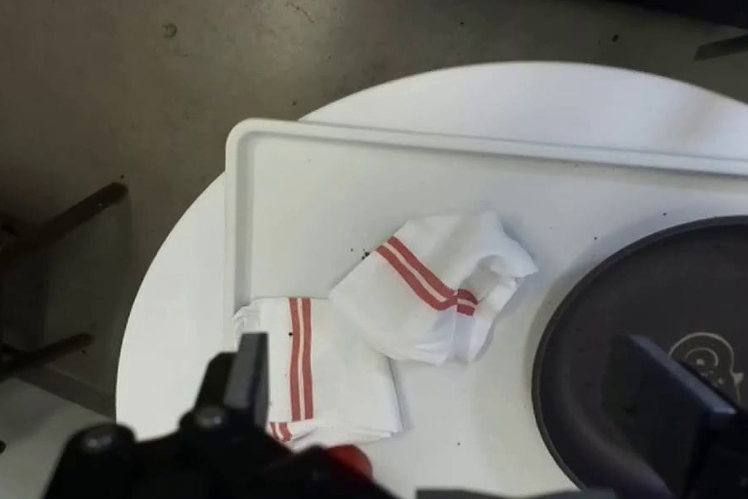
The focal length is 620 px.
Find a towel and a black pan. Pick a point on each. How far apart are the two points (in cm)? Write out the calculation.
Towel: at (428, 289), depth ≈ 58.7 cm
Black pan: at (733, 285), depth ≈ 56.2 cm
Gap across the image ≈ 27.4 cm
Depth gap = 58.7 - 56.2 = 2.5 cm
Distance = √(gap across the image² + depth gap²) = √(27.4² + 2.5²) = 27.5 cm
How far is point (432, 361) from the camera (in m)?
0.603
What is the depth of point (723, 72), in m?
1.221
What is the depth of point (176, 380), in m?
0.755
